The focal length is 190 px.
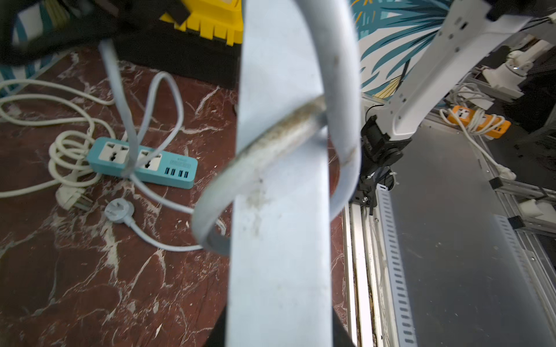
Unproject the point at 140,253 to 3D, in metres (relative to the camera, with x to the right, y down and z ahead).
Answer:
(-0.221, 0.122, 0.312)

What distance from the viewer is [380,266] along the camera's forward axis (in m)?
0.41

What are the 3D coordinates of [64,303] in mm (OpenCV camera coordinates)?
(-290, 167, 264)

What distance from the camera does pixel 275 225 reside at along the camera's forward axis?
53 mm

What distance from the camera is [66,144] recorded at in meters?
0.31

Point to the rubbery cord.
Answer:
(346,75)

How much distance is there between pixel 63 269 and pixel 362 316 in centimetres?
48.3

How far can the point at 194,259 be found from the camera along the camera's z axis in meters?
0.33

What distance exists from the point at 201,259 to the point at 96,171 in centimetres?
22.4

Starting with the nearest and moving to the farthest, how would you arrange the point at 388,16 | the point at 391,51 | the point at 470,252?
the point at 470,252 → the point at 388,16 → the point at 391,51

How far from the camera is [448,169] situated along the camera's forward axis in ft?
1.99

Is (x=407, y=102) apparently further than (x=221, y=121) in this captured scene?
No

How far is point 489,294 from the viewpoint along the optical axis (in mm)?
432

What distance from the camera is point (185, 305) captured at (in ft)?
0.97

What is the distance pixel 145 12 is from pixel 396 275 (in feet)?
1.72

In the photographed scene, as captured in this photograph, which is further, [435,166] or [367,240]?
[435,166]

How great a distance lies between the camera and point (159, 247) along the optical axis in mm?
320

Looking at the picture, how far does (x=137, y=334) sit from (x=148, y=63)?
538 mm
